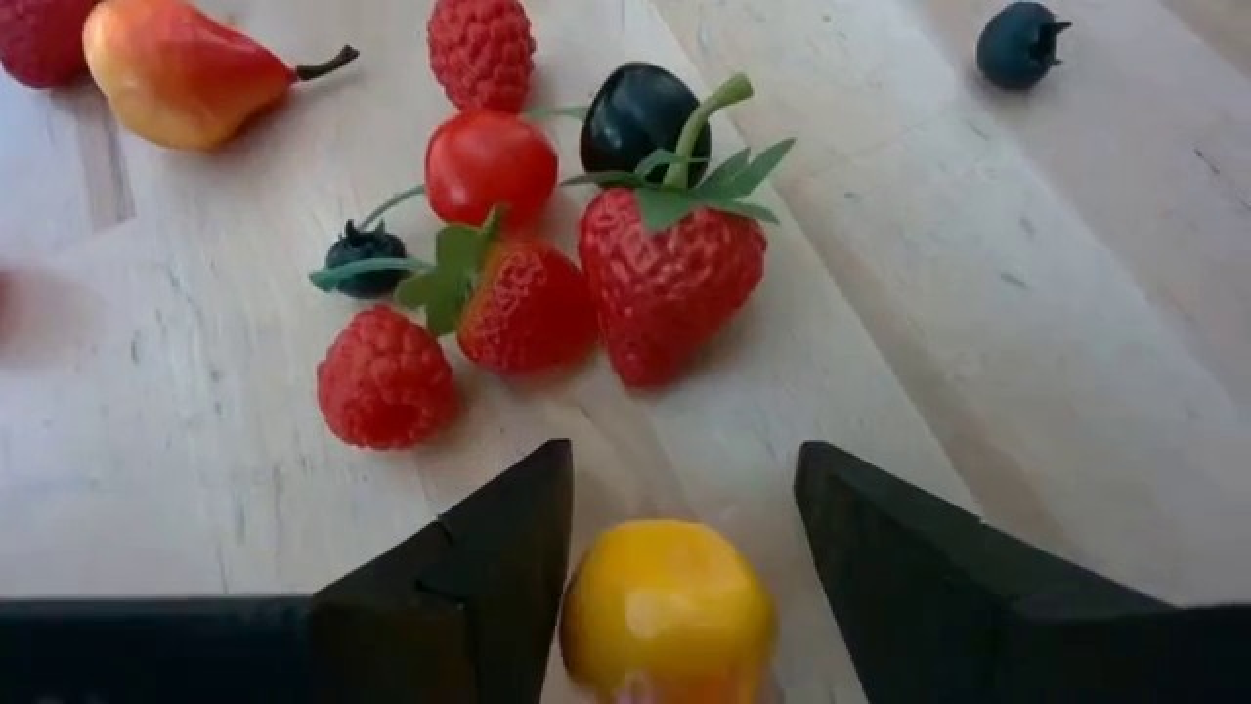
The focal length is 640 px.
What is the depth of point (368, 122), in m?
0.136
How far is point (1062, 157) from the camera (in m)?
0.114
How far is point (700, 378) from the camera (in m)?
0.111
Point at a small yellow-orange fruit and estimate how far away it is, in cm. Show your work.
Position in the image: (665, 607)
Edges: (563, 611), (775, 611)
Size in pixels = 775 - 563 = 212 px
True size ≈ 2.8 cm
Distance = focal length · true size / size in pixels = 640 · 2.8 / 212 = 8.5 cm
